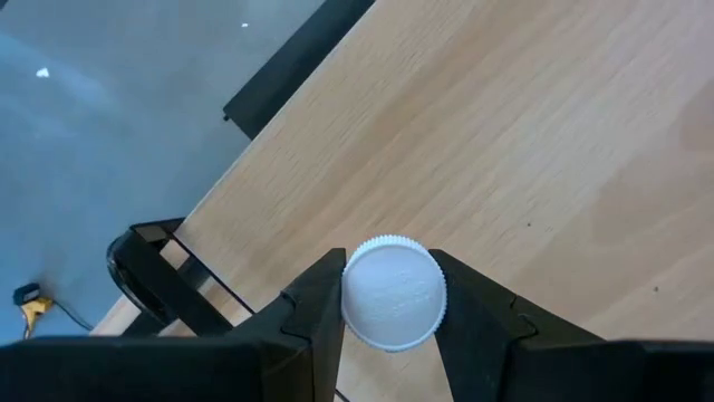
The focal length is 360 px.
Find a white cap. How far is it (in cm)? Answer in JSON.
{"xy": [393, 277], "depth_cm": 8.6}
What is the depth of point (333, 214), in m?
0.149
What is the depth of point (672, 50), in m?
0.134
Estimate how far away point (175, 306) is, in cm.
12.7
